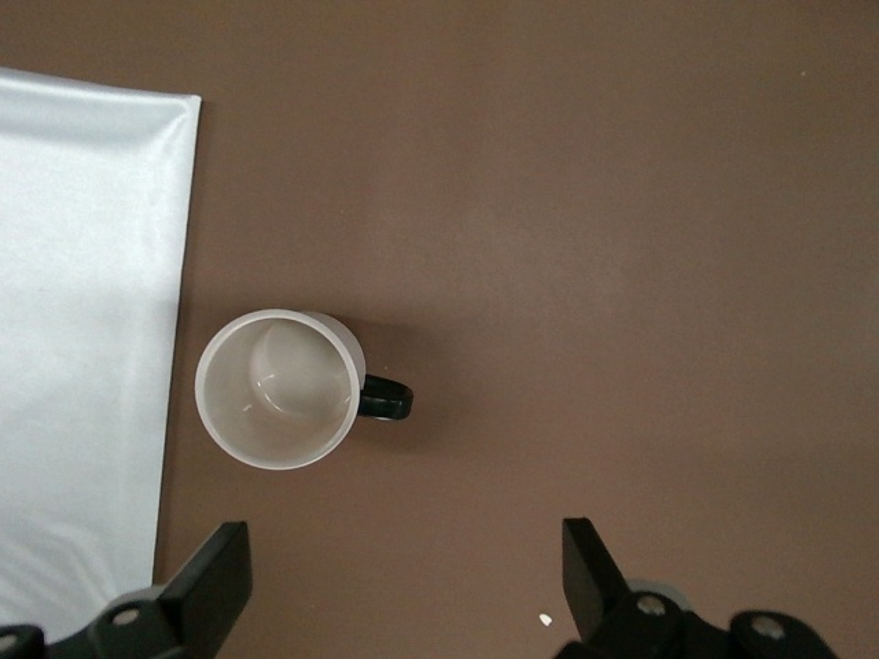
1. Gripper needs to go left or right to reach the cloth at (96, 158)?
left
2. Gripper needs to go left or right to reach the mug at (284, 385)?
left
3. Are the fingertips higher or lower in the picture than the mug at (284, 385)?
lower
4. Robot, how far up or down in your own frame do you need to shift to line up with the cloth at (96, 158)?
15.8 centimeters up
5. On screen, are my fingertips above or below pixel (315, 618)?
above
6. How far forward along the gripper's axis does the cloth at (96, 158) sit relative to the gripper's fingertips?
23.5 centimeters
